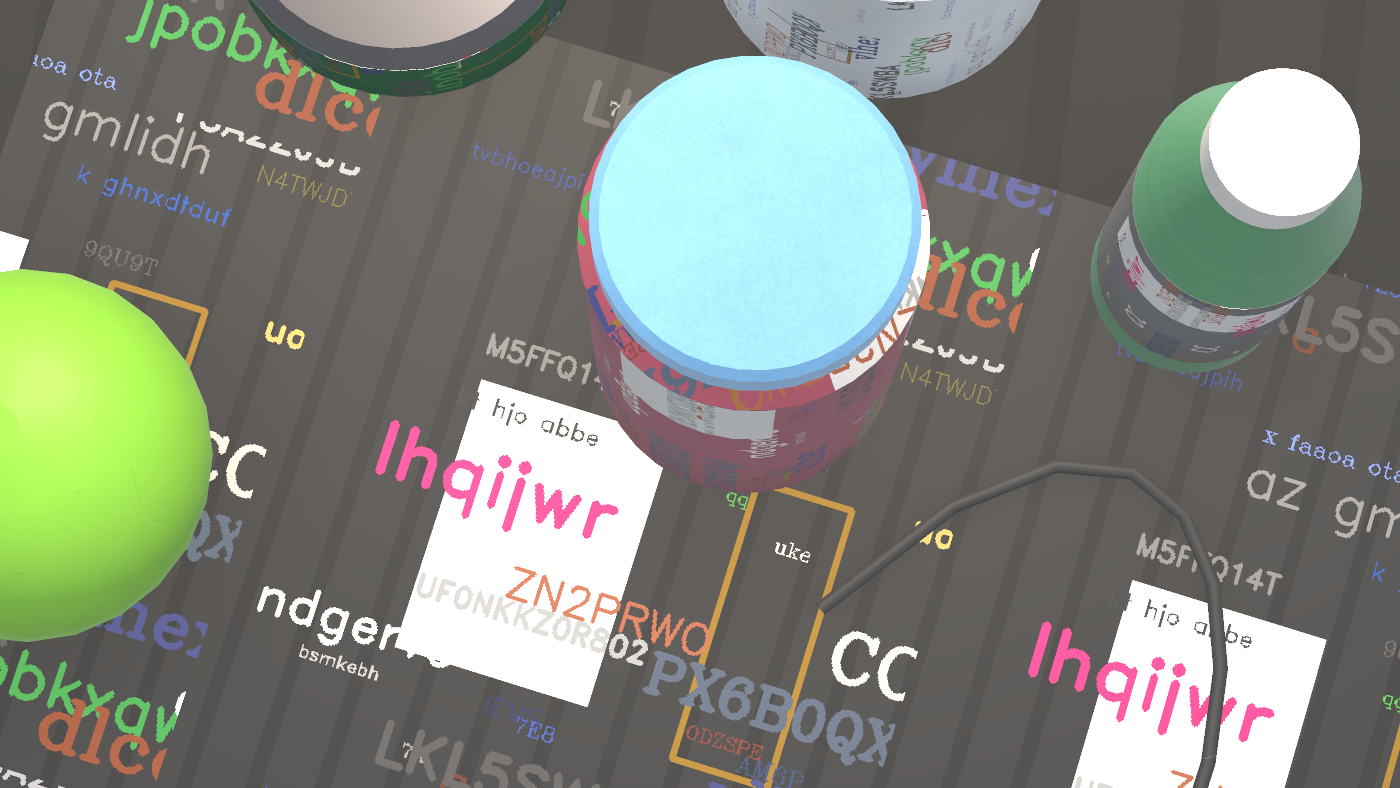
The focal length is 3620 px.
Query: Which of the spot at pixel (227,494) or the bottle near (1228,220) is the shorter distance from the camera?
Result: bottle near (1228,220)
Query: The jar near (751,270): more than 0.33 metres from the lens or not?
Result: Yes.
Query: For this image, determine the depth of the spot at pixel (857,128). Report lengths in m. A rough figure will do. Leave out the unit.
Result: 0.71
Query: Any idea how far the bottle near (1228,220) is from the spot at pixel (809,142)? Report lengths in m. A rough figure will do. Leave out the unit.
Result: 0.09
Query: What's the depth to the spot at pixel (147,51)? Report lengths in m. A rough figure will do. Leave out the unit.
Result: 0.87
